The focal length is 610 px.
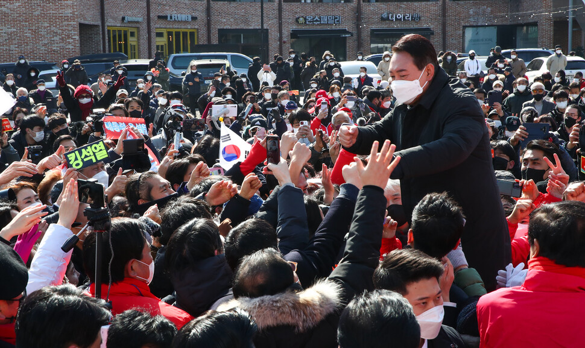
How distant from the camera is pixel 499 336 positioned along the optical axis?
2.30 m

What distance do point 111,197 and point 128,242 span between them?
214 cm

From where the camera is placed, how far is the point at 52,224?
286 cm

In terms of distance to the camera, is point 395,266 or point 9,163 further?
point 9,163

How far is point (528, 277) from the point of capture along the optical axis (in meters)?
2.36

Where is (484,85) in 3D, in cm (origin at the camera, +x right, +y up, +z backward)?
(548, 253, -1742)

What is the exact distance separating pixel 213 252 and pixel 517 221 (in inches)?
76.2

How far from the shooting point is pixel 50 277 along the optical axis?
278cm

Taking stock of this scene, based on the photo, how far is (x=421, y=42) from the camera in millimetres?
3021

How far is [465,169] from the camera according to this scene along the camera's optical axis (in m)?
2.95

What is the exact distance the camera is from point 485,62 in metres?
21.9

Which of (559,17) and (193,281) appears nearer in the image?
(193,281)

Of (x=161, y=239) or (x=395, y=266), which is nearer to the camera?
(x=395, y=266)

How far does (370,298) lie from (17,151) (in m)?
6.98

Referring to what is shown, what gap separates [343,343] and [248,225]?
1200 mm

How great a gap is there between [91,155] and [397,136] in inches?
94.0

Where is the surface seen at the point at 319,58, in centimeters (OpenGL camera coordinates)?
(149, 645, -3397)

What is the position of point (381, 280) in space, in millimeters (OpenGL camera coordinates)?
(345, -414, -2365)

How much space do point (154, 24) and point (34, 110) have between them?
21686 mm

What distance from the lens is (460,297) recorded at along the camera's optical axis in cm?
259

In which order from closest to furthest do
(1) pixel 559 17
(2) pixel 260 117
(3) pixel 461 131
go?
(3) pixel 461 131 → (2) pixel 260 117 → (1) pixel 559 17

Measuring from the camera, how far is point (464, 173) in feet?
9.66

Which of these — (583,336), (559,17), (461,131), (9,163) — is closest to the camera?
(583,336)
